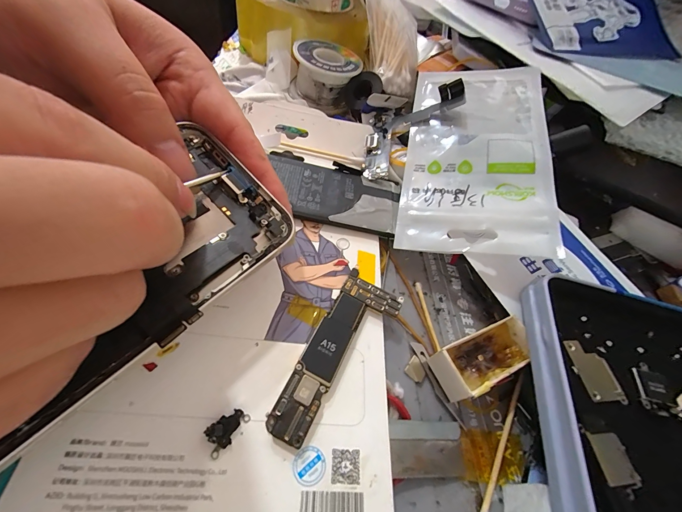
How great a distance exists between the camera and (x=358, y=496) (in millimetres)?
99

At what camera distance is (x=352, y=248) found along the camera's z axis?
0.519 ft

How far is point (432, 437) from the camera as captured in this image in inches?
4.73

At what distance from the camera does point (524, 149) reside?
16.8 cm

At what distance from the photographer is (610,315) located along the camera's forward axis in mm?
138

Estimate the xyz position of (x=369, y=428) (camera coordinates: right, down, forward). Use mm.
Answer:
(11, 67, 112)

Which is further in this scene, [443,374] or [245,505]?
[443,374]

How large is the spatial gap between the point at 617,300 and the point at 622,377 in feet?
0.121

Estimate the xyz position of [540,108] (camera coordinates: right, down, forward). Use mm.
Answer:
(124, -92, 180)

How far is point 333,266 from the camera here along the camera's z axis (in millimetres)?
151

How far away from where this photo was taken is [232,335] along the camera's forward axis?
122 mm

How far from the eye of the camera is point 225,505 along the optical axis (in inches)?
3.66

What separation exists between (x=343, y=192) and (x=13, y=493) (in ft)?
0.561

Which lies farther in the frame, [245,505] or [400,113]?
[400,113]

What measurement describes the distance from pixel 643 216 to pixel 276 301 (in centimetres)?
23.9

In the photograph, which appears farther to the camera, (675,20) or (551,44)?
(675,20)

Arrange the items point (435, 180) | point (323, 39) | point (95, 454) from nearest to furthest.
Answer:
point (95, 454), point (435, 180), point (323, 39)

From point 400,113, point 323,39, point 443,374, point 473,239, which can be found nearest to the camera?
point 443,374

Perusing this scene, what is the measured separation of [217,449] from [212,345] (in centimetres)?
3.7

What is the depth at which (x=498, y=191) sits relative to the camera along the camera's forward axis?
6.31 inches

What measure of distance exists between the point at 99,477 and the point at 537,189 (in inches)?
8.69

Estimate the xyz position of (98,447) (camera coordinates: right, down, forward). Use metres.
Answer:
(-0.079, 0.063, 0.094)

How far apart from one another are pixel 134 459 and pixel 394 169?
18.6 centimetres
